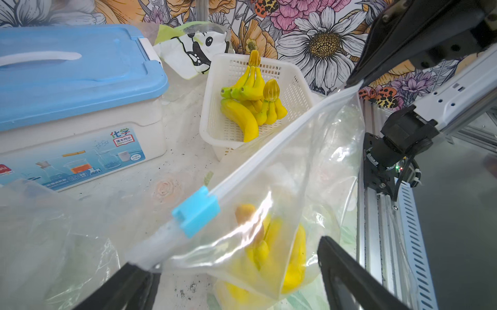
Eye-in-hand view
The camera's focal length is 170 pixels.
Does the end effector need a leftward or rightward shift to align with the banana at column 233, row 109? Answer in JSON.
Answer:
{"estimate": "left"}
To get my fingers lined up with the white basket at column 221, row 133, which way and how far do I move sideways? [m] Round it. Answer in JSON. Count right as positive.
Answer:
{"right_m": -0.06}
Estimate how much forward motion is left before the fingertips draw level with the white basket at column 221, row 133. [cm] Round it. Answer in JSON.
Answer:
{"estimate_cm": 37}
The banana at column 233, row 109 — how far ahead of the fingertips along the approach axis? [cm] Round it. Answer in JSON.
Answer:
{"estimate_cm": 38}
